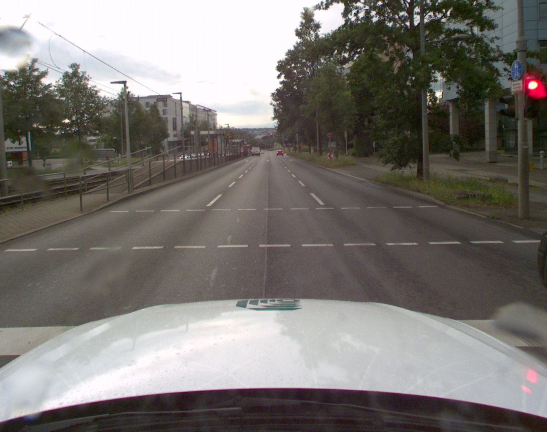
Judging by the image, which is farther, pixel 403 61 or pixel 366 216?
pixel 403 61

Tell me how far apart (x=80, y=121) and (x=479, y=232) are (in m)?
51.1

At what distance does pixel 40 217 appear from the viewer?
9.67m

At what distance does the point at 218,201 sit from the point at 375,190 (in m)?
6.22

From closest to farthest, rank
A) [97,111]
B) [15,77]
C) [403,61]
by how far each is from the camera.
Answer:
[403,61] → [15,77] → [97,111]

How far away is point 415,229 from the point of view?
773cm

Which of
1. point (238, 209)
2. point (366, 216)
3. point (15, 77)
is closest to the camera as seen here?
point (366, 216)

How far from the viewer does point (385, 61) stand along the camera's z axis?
14.7 meters

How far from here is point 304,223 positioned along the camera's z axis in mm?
8495

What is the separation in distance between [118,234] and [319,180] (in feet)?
44.6

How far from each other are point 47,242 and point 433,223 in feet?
24.5

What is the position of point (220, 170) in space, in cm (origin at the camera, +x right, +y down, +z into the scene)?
(-447, -379, 3227)

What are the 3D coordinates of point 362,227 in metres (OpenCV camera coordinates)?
(1.77, 0.18, 8.01)

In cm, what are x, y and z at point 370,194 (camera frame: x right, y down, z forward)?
(328, -77, 1350)

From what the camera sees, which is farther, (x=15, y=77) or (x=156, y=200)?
(x=15, y=77)

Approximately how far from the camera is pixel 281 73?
44.5 m

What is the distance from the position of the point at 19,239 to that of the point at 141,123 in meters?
68.6

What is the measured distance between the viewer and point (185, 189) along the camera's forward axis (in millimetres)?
16468

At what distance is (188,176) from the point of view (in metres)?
23.7

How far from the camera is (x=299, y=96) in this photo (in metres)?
43.0

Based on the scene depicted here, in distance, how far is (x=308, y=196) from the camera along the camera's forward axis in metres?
13.2

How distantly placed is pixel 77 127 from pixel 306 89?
99.3 ft
